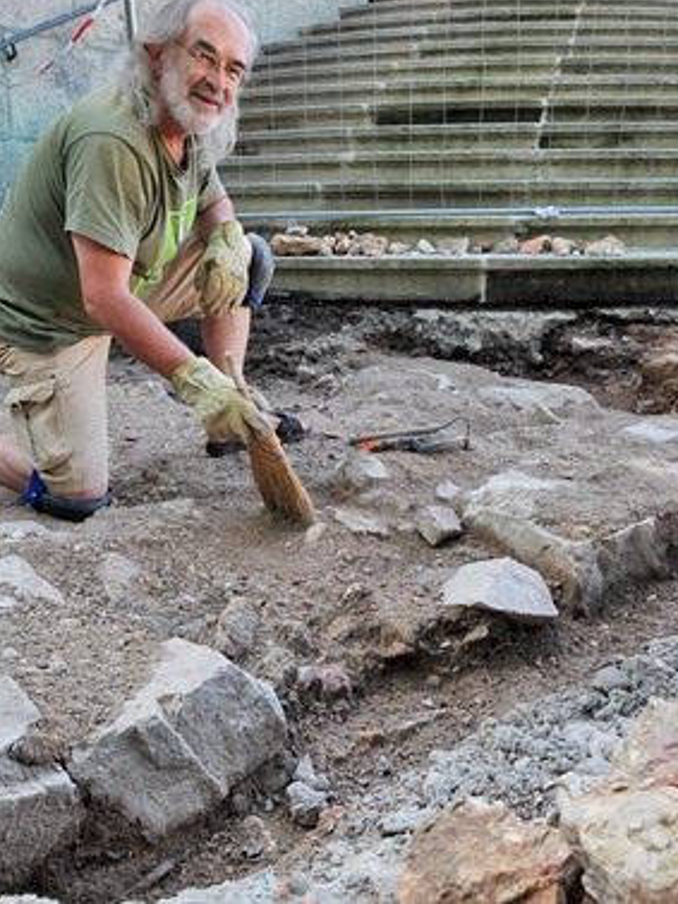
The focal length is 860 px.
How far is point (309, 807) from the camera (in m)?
1.48
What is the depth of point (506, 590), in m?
1.87
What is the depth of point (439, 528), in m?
2.22
